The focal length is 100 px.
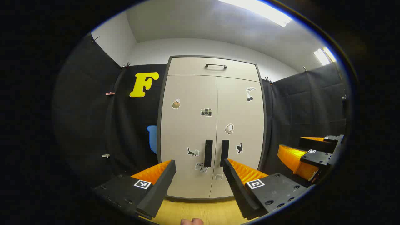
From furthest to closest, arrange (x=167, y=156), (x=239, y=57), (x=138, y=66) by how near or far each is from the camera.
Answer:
(x=239, y=57)
(x=138, y=66)
(x=167, y=156)

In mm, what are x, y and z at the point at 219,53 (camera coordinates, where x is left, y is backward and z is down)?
(-249, -1171, -978)

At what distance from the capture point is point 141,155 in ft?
2.364

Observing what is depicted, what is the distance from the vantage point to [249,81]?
0.498 metres

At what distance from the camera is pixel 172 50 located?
1034 mm

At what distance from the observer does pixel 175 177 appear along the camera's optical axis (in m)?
0.388

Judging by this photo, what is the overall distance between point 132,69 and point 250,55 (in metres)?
1.743

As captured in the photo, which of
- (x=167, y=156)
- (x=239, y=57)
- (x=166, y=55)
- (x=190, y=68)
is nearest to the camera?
(x=167, y=156)

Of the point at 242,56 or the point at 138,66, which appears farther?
the point at 242,56

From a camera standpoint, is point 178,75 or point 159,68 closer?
point 178,75

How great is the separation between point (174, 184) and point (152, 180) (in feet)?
1.477

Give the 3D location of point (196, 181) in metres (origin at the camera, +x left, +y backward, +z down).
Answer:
(0.025, -0.396, 0.377)

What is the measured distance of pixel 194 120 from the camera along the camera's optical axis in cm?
43.8

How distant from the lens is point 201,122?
44.0cm

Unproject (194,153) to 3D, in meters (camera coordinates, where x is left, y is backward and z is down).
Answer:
(0.036, -0.415, 0.193)

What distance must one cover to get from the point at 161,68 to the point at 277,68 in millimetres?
2030

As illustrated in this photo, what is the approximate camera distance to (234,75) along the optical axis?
1.630 ft

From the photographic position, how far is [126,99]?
2.423 ft

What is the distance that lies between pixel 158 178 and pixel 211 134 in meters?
0.363

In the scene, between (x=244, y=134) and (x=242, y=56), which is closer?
(x=244, y=134)

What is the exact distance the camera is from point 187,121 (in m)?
0.434

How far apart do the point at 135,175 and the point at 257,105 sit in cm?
55.8

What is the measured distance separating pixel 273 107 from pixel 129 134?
4.878 feet
